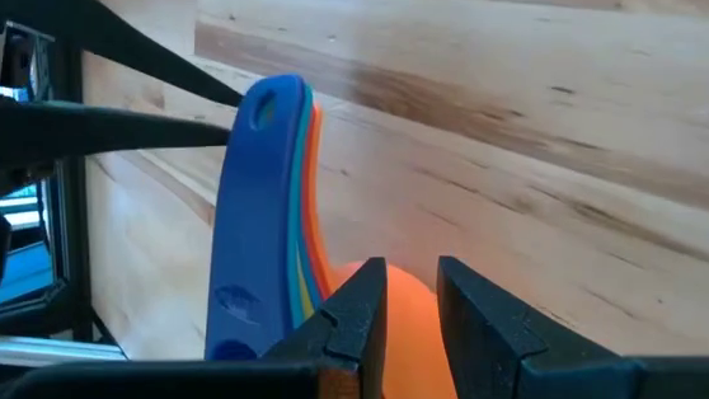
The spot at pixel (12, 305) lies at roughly 45.7 centimeters from the camera.
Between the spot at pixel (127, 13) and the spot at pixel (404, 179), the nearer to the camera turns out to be the spot at pixel (404, 179).
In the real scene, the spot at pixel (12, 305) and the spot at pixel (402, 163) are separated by 50.1 centimeters, point to point.
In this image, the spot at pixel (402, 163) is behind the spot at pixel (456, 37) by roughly 2.3 centimeters.
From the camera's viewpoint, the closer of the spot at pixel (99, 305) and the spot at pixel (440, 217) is the spot at pixel (440, 217).
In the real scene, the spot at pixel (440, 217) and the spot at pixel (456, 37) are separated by 6.5 centimeters, point to point.
